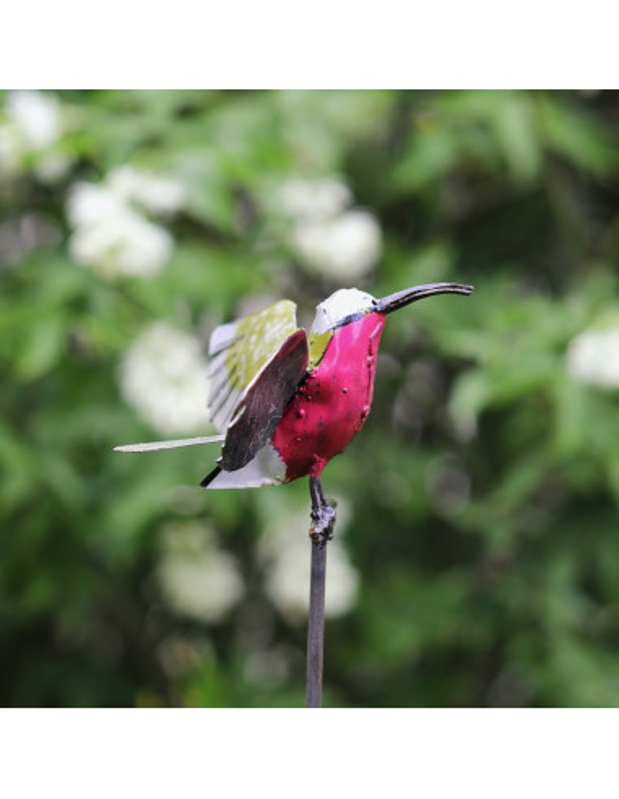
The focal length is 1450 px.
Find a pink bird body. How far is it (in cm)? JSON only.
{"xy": [330, 400], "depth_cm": 56.8}
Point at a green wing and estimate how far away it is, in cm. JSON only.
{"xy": [244, 358], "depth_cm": 60.7}
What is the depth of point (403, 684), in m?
1.353
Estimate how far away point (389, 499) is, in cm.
131.8
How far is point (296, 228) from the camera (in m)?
1.180
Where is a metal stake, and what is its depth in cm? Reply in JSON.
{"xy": [315, 627], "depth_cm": 55.5}
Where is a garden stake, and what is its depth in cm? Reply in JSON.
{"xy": [296, 406], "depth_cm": 57.1}
